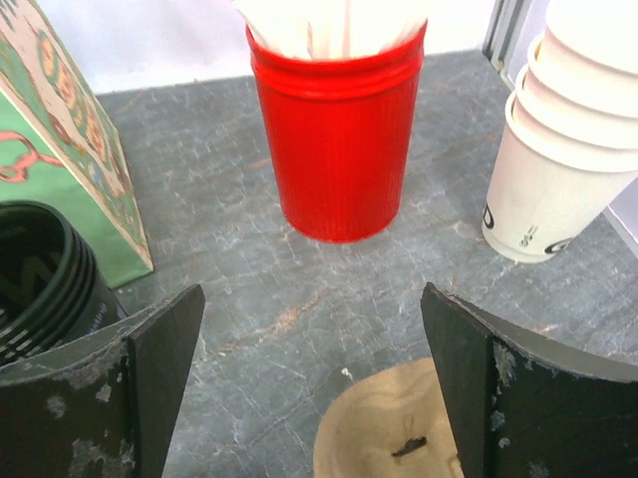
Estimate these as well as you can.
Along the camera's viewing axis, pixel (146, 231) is 33.8cm out.
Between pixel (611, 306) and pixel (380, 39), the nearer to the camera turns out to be pixel (380, 39).
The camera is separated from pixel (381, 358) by 25.9cm.
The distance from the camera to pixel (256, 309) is 28.6cm.
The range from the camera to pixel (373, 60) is 20.3cm.
